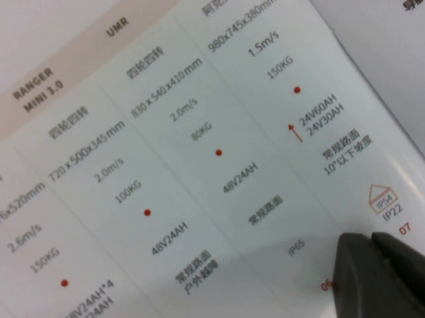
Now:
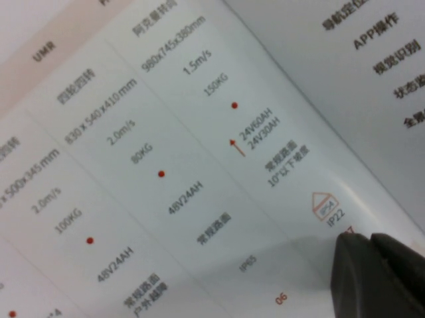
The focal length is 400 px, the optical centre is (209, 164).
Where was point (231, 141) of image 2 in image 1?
[290, 126]
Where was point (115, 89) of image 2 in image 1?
[181, 68]
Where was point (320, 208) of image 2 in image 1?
[377, 201]
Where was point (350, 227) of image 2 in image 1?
[406, 224]
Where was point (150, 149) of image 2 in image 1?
[209, 128]
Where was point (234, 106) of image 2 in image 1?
[297, 91]
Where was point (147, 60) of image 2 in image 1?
[214, 40]
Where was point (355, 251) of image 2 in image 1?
on the gripper
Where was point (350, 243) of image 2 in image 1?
on the gripper
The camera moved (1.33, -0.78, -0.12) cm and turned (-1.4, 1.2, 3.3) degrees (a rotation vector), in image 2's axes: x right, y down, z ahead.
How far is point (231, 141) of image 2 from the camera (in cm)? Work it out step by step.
Same point in image 1: (290, 126)
Lens distortion: small
Corrected for the turn = (290, 126) rotated by (1.4, -1.2, -3.3) degrees = (279, 112)
Disparity in x = 279 - 231 = 48 px
Pixels from centre = 279 - 209 = 70 px
Depth = (focal length * move right - pixels from centre * move ahead) / disparity = (400 * 1.33 - 70 * (-0.12)) / 48 = (532 - (-8.4)) / 48 = 540.4 / 48 = 11.3 cm
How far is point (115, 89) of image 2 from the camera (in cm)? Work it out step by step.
Same point in image 1: (181, 68)
Lens distortion: small
Corrected for the turn = (181, 68) rotated by (1.4, -1.2, -3.3) degrees = (167, 59)
Disparity in x = 167 - 115 = 52 px
Pixels from centre = 167 - 209 = -42 px
Depth = (focal length * move right - pixels from centre * move ahead) / disparity = (400 * 1.33 - (-42) * (-0.12)) / 52 = (532 - 5.04) / 52 = 526.96 / 52 = 10.1 cm
